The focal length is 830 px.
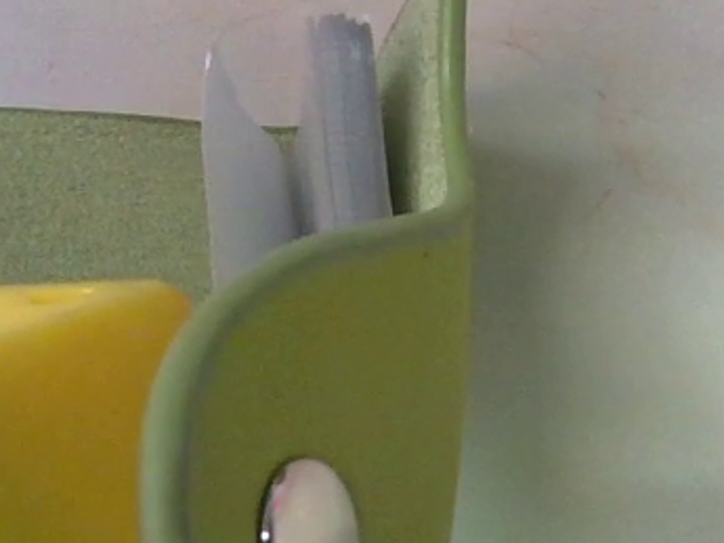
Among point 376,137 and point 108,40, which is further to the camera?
point 108,40

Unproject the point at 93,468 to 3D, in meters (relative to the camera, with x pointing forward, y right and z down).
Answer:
(0.066, -0.022, 0.016)

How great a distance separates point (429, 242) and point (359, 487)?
0.022m

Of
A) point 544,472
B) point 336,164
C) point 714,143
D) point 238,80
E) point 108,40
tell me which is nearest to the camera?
point 336,164

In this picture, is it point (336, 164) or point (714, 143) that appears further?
point (714, 143)

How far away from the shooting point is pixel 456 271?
0.245 feet

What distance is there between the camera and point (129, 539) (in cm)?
6.8

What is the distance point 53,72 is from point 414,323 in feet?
0.634

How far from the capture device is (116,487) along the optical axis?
0.068 m

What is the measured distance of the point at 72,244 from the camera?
0.119 metres

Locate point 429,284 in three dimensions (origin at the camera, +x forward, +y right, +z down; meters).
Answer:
(0.070, 0.006, 0.001)

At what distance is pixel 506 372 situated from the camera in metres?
0.134

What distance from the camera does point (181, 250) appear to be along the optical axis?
0.124 metres

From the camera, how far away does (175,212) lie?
0.406ft

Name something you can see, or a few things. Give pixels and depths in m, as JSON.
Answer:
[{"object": "card holder", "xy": [332, 380], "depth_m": 0.059}]

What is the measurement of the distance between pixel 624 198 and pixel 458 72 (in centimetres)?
4.3

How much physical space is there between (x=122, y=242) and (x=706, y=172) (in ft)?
0.267

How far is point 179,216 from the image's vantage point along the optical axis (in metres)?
0.124
